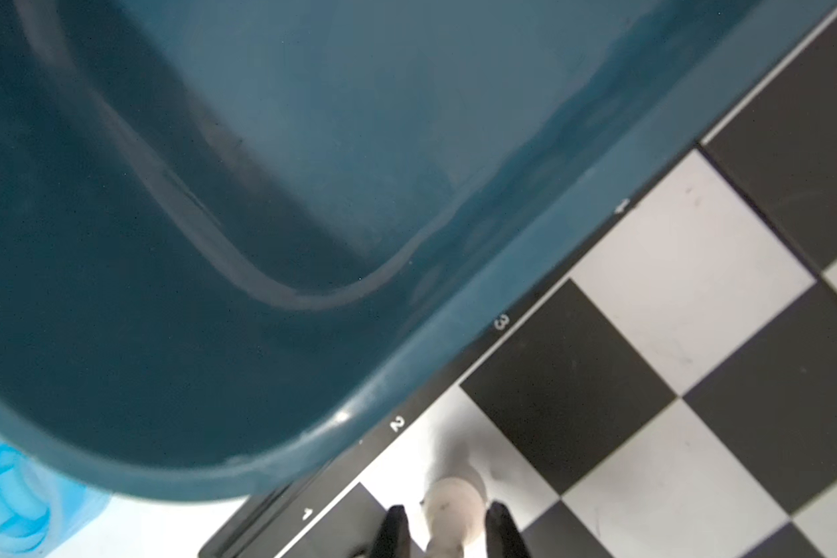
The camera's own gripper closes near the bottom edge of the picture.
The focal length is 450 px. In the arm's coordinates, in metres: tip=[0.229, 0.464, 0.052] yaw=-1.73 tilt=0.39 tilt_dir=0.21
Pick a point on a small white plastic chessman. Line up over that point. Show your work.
Small white plastic chessman: pixel (453, 499)
Going straight down, the gripper lands at: (439, 518)
Gap right in the image ~ 0.002 m
Gap up in the image ~ -0.001 m
Image right, in the arm's axes = (cos(yaw), sin(yaw)) = (cos(-1.73), sin(-1.73)) = (-0.159, -0.987)
Image up, in the arm's axes = (-sin(yaw), cos(yaw)) = (0.987, -0.159)
Move = gap right * image right + gap up * image up = 0.002 * (-0.159, -0.987) + (-0.001) * (0.987, -0.159) = (-0.001, -0.002) m
New position = tip + move = (0.229, 0.464) + (-0.001, -0.002) = (0.228, 0.462) m
Length of the move = sqrt((-0.001)**2 + (-0.002)**2) = 0.002 m
Lined up already (within 0.02 m)? 0.002 < 0.02, so yes
